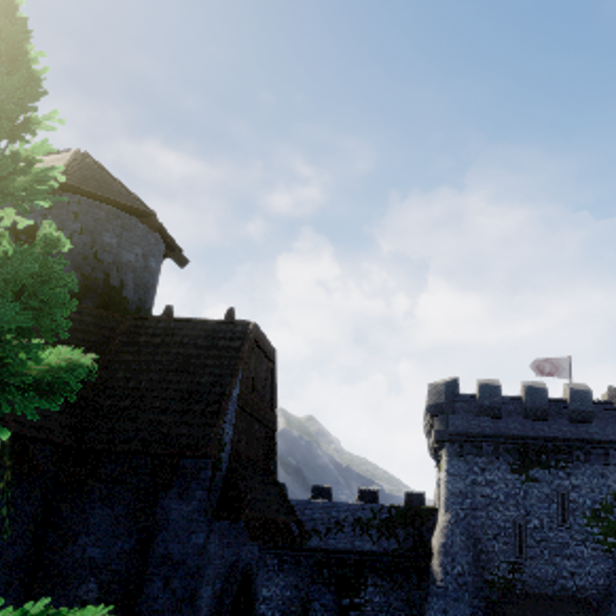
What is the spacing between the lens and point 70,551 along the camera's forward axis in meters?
13.8

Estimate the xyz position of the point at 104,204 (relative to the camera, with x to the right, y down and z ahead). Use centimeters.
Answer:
(-486, -262, 1724)

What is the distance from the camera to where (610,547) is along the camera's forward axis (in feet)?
116

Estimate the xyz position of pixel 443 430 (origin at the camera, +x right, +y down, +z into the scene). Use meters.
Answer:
(7.78, 6.74, 37.90)

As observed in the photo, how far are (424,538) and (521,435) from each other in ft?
27.0

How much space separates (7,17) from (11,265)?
306 cm

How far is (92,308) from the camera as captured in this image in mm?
16365

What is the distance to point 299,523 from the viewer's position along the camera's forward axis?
752 inches

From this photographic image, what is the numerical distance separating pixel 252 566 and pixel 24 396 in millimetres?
11794

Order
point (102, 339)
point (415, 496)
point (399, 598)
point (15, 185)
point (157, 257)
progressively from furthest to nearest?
1. point (415, 496)
2. point (399, 598)
3. point (157, 257)
4. point (102, 339)
5. point (15, 185)

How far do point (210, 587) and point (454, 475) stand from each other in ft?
85.1

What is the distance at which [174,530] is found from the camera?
13.5 metres

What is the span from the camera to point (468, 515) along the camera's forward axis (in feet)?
121

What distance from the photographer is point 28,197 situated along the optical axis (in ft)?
20.2

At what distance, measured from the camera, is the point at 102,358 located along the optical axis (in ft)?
51.4

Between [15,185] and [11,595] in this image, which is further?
[11,595]

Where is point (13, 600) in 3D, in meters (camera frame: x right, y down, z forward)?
(-4.98, 5.00, 13.08)

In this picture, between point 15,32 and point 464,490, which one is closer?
point 15,32

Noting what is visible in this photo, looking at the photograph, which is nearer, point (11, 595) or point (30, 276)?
point (30, 276)

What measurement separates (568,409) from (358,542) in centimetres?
1409

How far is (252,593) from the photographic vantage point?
1711cm

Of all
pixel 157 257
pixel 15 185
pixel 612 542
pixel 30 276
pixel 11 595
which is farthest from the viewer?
pixel 612 542

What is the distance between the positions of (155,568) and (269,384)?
249 inches
